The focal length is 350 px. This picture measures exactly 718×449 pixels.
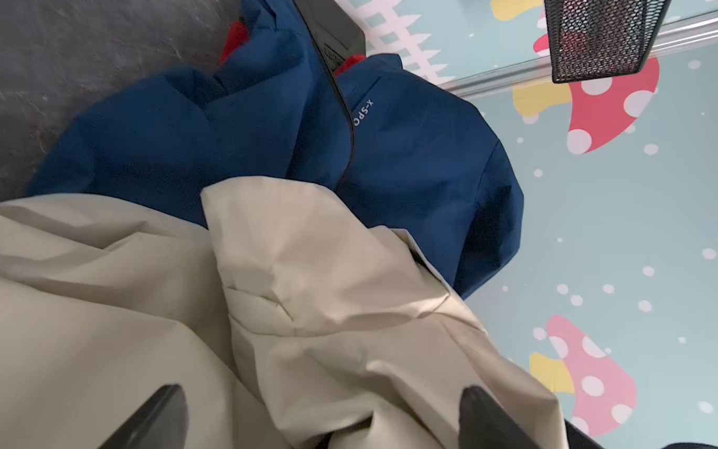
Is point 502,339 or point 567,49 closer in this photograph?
point 567,49

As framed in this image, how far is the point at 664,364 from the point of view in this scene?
67.1 centimetres

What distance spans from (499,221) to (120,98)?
41.0cm

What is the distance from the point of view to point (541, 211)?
0.765 m

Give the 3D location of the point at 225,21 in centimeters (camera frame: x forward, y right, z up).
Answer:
(40.3, -16.4, 23.2)

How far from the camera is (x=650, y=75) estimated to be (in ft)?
2.296

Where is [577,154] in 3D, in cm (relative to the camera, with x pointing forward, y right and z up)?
(74.3, 42.4, 13.0)

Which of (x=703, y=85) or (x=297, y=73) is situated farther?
(x=703, y=85)

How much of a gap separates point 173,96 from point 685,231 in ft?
2.672

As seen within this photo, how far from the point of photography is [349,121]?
0.375 metres

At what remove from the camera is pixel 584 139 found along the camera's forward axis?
2.424 feet

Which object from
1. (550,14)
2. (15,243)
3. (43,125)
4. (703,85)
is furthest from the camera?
(703,85)

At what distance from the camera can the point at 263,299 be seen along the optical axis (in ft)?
0.587

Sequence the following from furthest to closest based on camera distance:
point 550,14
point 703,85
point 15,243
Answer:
point 703,85
point 550,14
point 15,243

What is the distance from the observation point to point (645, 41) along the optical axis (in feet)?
1.183

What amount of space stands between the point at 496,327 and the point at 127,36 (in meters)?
0.791

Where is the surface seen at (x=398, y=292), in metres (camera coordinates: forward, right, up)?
(0.188, 0.020, -0.033)

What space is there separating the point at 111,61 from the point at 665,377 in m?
0.907

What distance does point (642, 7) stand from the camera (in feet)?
1.021

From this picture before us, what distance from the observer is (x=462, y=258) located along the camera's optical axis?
46.2 centimetres

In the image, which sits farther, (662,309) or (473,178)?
(662,309)

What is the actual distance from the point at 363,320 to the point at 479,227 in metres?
0.319

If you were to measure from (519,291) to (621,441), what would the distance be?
27.4 cm
